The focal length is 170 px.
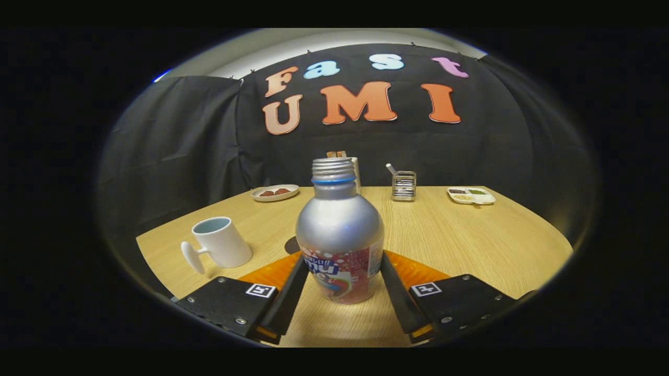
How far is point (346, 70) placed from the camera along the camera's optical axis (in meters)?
0.652

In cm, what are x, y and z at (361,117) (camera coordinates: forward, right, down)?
(74.8, 10.8, -43.0)

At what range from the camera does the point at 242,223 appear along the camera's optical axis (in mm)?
431

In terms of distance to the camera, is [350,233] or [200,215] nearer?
[350,233]

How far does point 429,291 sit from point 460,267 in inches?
7.75

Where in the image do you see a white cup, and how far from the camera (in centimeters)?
(219, 243), 21.2 centimeters

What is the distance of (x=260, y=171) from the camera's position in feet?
3.308

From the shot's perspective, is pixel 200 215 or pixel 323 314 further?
pixel 200 215

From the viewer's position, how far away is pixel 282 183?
3.381ft

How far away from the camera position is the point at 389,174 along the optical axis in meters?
0.818

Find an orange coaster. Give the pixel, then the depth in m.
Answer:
(413, 269), 0.108 m

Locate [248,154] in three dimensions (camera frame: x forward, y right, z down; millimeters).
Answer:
(955, -586, -295)

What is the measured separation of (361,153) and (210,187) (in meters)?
0.919

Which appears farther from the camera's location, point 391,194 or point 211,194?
point 211,194

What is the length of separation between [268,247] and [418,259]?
0.283 metres

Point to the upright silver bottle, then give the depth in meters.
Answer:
[339,230], 0.103 meters

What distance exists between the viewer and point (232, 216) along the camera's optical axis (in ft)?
1.615

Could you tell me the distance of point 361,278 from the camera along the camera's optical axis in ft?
0.399

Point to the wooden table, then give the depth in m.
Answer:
(470,235), 0.267 m

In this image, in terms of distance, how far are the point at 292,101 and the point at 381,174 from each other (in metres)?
0.686

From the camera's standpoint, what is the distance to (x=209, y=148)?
2.563ft
